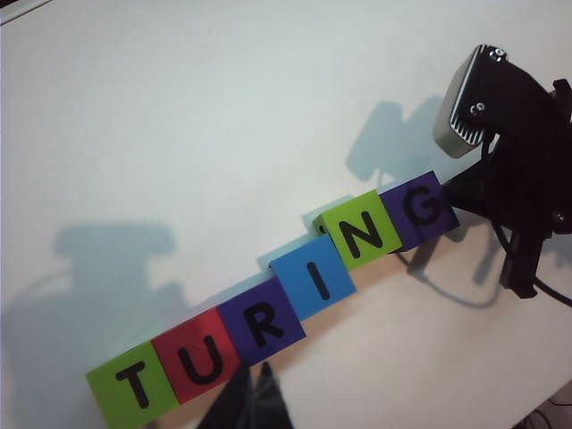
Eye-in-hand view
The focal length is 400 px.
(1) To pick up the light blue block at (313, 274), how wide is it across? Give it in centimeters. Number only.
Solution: 4.9
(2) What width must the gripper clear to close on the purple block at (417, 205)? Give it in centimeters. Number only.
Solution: 4.8
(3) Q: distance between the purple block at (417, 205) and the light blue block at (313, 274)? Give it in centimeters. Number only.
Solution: 10.1
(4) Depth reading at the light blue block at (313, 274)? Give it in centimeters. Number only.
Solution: 30.9
